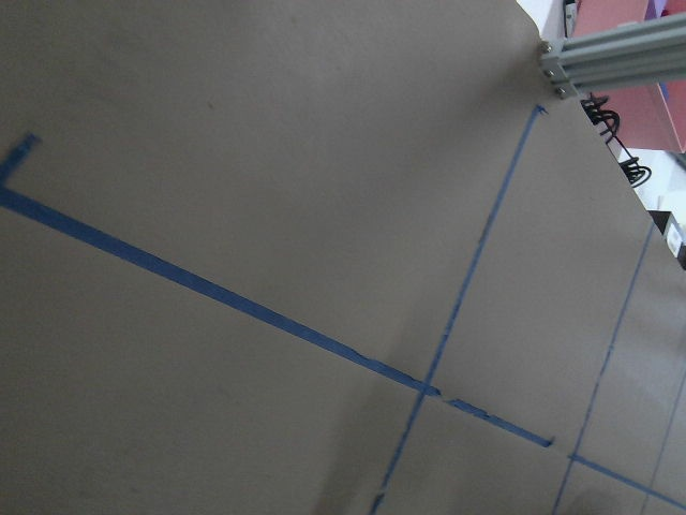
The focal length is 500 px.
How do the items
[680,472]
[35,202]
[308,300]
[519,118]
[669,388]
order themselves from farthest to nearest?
1. [680,472]
2. [669,388]
3. [519,118]
4. [308,300]
5. [35,202]

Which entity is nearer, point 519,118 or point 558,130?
point 519,118

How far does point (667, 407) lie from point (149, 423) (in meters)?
1.025

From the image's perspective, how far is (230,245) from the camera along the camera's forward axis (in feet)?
1.143

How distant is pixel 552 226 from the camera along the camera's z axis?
61.7 centimetres

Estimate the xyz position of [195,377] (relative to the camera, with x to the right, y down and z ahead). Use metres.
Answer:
(-0.102, 0.080, 0.343)

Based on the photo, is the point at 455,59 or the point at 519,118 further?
the point at 519,118

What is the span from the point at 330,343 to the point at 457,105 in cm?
25.8

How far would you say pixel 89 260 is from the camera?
29.2 centimetres

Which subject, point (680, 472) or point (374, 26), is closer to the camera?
point (374, 26)

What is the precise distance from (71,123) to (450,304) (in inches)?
14.58

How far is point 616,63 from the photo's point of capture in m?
0.511

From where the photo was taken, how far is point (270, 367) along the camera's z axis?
14.99 inches

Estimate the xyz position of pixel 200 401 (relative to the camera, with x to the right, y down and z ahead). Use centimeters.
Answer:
(-9.9, 9.9, 34.8)

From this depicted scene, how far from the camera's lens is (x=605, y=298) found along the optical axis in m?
0.737

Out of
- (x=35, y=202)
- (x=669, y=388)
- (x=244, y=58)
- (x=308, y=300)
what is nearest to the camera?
(x=35, y=202)

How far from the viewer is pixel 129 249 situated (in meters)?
0.305

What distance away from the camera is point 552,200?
610 mm

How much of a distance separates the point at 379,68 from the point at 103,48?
21.6cm

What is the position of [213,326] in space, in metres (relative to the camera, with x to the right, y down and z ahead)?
(-0.090, 0.046, 0.347)

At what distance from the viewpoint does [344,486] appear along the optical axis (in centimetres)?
44.5

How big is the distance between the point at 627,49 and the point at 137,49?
1.497 feet

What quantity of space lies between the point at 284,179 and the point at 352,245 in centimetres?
8.4
